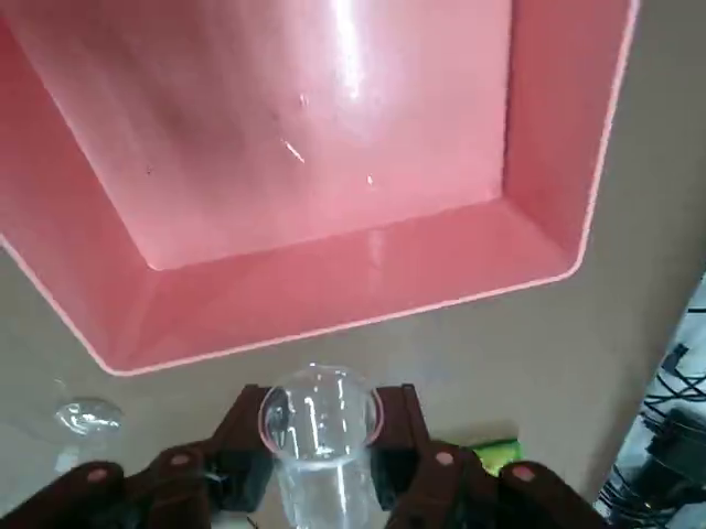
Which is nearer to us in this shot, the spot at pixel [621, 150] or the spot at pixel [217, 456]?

The spot at pixel [217, 456] is closer to the camera.

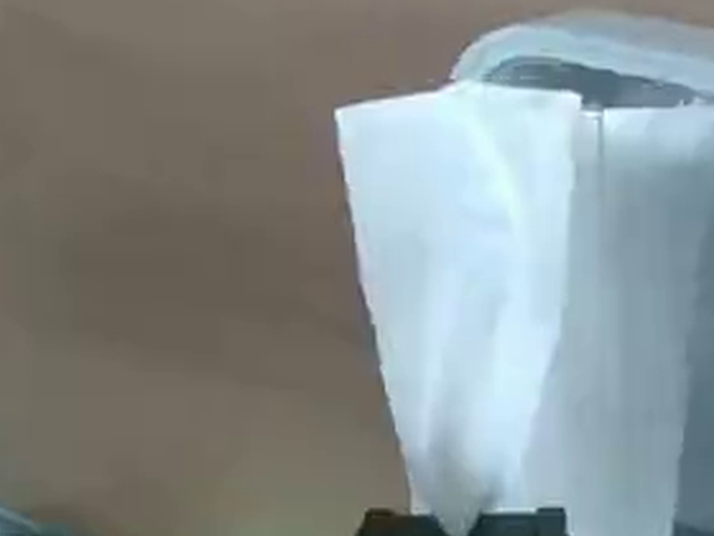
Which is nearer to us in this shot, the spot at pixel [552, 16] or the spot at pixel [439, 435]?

The spot at pixel [439, 435] is closer to the camera.

